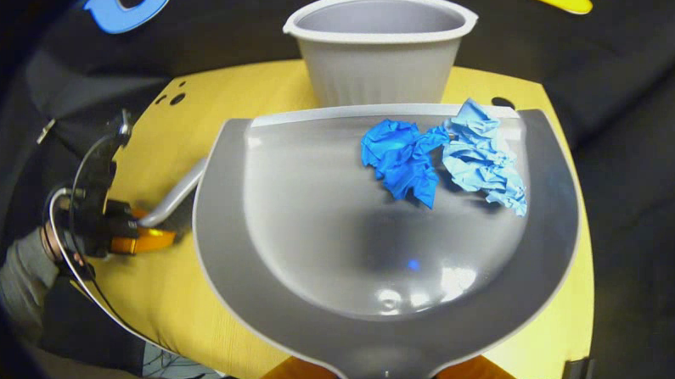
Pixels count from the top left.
Q: Which is the closer of the two, the grey dustpan located at [313, 240] or the broom located at [177, 193]?
A: grey dustpan
Q: Which is the closer of the two, the point at [467, 181] or the point at [461, 307]?
A: point at [461, 307]
Q: Which is the closer of the two, the point at [163, 176] or the point at [280, 176]?
A: point at [280, 176]
Q: Which is the closer of the two, the point at [329, 353] or the point at [403, 248]?
A: point at [329, 353]
Q: i need the depth for the point at [486, 165]
Report lengths in centimeters. Leave out the unit.
A: 14.2
Q: Quick check: how far is the grey dustpan located at [313, 240] from the point at [163, 176] in centimeters? Leave out the unit.
A: 45.7
